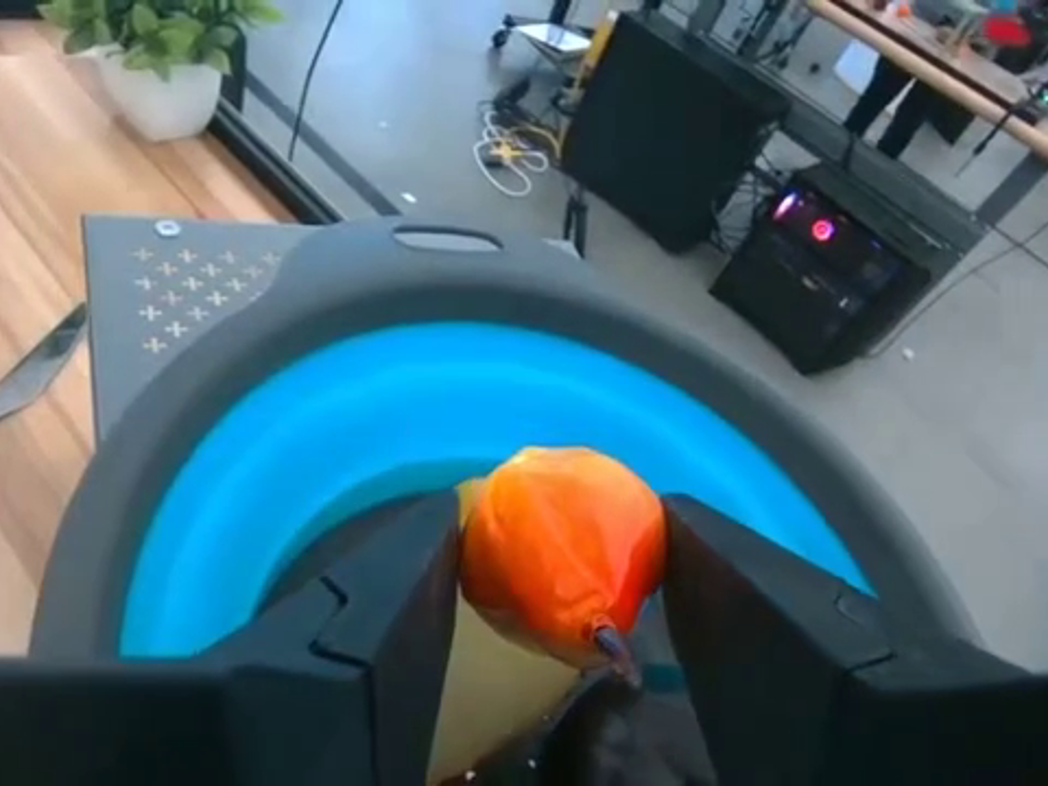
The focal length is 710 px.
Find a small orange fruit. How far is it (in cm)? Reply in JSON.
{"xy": [560, 531], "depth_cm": 9.5}
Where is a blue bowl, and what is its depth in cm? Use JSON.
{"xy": [260, 468], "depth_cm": 16.9}
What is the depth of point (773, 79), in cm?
227.0
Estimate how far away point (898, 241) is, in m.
2.075
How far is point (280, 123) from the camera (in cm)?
220.2
